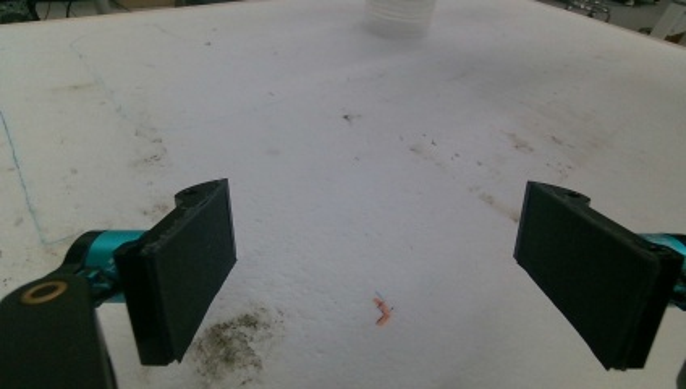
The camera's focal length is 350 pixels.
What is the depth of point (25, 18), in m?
1.172
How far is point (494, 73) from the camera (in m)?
0.328
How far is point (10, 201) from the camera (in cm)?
15.2
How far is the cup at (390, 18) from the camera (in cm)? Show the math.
Actual span ≈ 6.5 cm
Endpoints: (366, 18), (431, 18)
Span in pixels = 431 - 366 = 65 px
Depth = focal length × actual span / span in pixels = 350 × 6.5 / 65 = 35.0 cm
